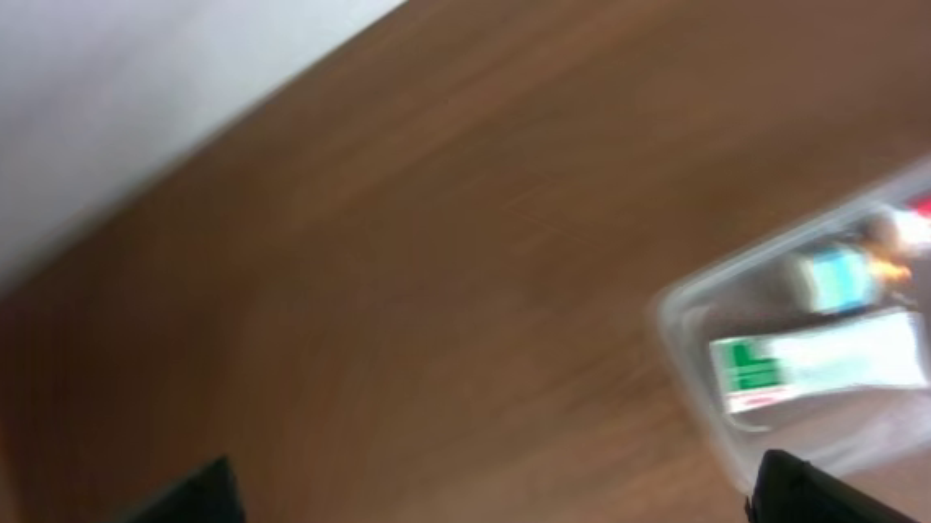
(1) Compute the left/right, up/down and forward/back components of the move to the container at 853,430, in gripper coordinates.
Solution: Move the gripper 9.9 inches right, 7.1 inches down and 8.8 inches forward.
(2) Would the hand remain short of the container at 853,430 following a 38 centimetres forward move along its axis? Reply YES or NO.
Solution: NO.
